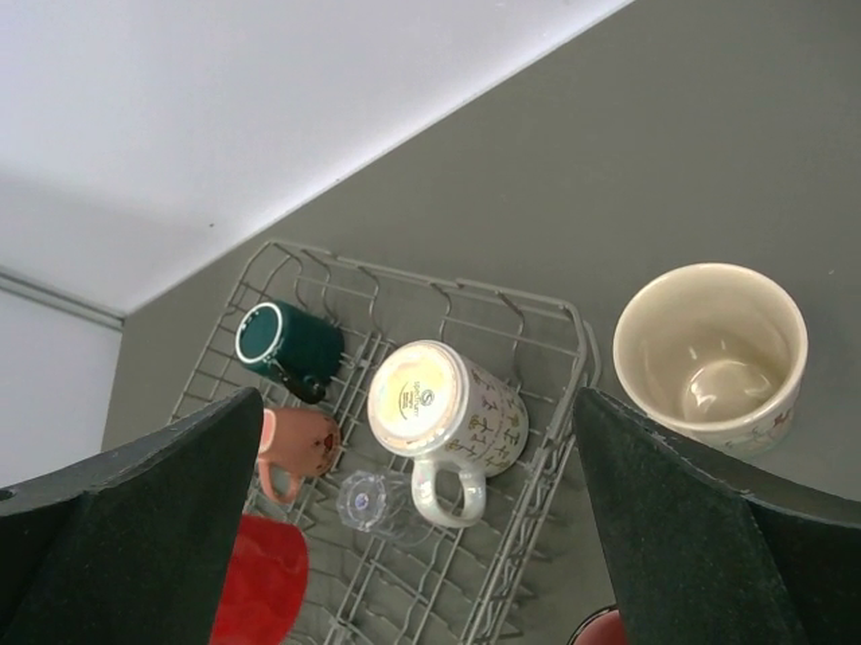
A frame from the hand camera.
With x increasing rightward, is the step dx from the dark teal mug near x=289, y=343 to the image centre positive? yes
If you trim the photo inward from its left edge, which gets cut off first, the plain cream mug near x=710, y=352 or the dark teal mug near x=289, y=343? the dark teal mug
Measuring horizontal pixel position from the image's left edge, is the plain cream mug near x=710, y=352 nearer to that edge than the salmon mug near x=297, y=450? no
